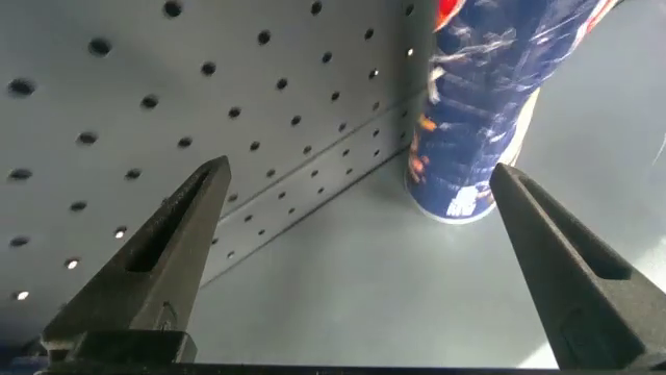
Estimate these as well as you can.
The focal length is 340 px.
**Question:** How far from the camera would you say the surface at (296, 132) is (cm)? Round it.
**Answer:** 18

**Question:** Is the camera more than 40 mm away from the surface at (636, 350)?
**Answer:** Yes

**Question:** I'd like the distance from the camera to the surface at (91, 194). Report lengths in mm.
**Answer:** 133

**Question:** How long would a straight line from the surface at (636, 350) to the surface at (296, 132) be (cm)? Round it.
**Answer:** 15

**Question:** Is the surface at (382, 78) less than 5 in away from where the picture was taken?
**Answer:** No

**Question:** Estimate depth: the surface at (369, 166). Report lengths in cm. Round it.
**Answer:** 25

